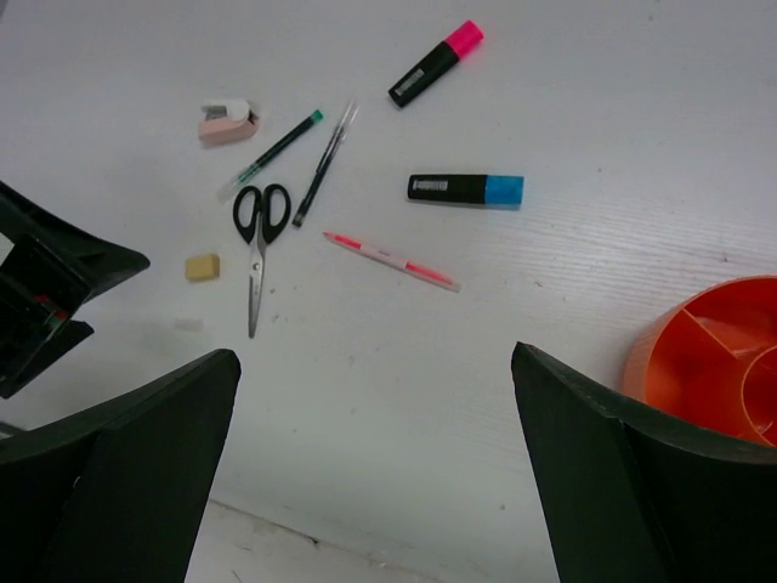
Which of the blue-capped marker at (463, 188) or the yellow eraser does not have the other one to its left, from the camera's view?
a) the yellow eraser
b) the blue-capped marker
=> a
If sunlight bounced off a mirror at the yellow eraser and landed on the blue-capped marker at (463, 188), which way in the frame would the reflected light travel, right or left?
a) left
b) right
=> b
